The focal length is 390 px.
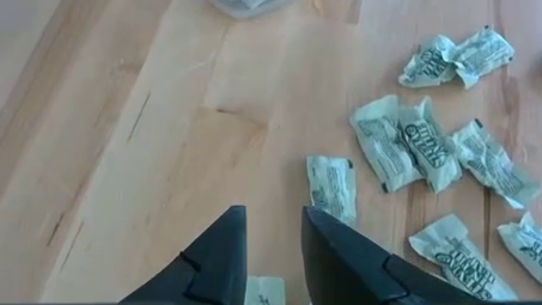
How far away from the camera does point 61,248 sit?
19.8 centimetres

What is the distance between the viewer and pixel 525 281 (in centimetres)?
21.1

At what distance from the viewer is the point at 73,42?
0.840ft

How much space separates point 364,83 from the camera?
0.260 m

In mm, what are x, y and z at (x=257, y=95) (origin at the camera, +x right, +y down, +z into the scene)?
(-9, -36, 249)

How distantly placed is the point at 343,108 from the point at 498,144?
0.309 feet

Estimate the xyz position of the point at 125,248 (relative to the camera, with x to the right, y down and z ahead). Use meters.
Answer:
(-0.078, 0.051, 0.201)

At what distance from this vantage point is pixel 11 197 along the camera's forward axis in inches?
8.13

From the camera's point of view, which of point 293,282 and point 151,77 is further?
point 151,77

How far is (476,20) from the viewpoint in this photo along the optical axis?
0.292m

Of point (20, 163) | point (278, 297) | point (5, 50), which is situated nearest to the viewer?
point (278, 297)

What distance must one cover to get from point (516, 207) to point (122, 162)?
0.224 m

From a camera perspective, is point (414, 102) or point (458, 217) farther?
point (414, 102)

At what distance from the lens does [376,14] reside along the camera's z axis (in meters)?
0.286

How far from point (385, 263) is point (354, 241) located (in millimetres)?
12

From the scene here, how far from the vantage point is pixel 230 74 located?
0.254 meters

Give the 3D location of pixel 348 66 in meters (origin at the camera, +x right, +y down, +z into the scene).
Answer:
(0.051, -0.057, 0.265)

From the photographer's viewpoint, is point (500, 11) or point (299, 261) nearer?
point (299, 261)

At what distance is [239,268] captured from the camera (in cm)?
8.3

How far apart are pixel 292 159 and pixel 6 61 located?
19.8 cm

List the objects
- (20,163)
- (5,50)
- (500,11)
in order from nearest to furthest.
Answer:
(20,163) < (5,50) < (500,11)

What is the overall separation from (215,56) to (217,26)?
1.01 inches

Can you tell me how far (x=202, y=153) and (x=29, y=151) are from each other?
0.102 meters
